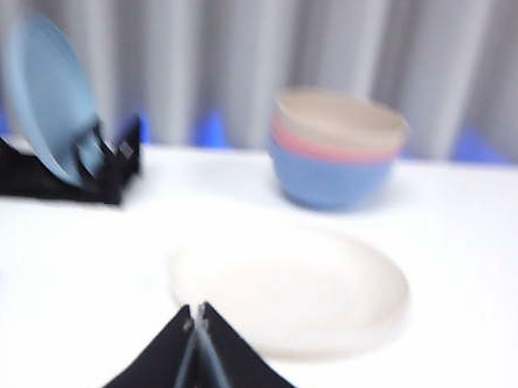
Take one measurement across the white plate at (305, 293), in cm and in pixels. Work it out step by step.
Real span ≈ 18.8 cm
Edges: (174, 293), (408, 293)
Span in the image = 408 - 174 = 234 px
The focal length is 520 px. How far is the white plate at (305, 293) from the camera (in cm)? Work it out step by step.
Distance from the camera = focal length × real span / span in the image = 520 × 18.8 / 234 = 41.8 cm
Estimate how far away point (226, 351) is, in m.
0.10
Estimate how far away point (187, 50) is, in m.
0.74
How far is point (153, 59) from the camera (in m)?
0.76
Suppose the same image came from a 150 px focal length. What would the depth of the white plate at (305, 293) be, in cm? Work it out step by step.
Distance from the camera = focal length × real span / span in the image = 150 × 18.8 / 234 = 12.1 cm
